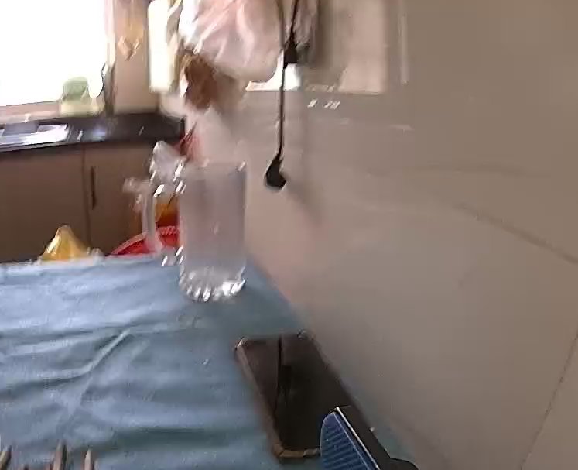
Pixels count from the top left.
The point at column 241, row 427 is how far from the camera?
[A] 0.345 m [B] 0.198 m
A
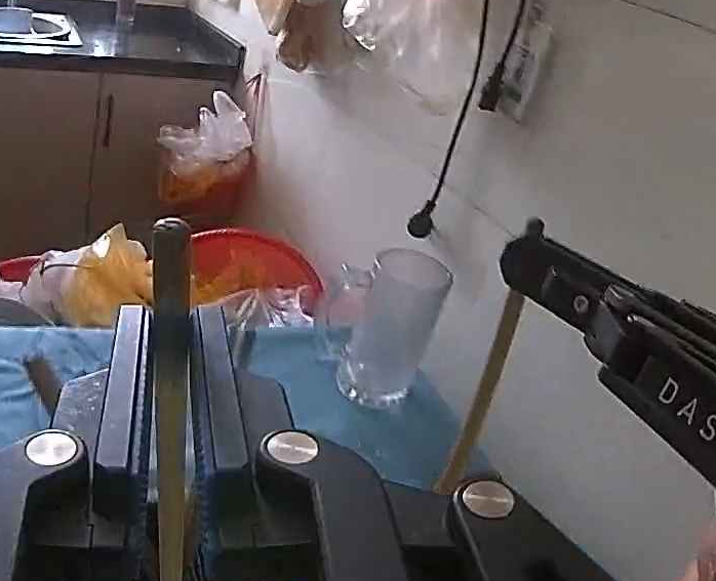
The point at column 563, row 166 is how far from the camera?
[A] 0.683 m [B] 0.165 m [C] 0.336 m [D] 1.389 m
A
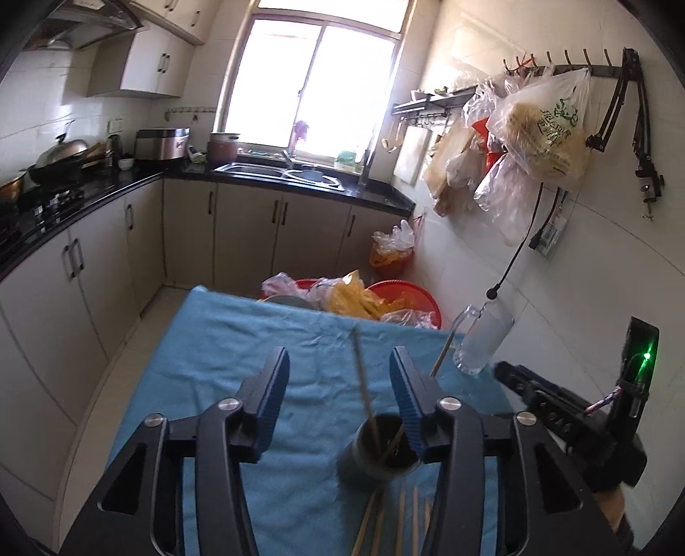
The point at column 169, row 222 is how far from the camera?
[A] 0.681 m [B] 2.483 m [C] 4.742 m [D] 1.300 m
D
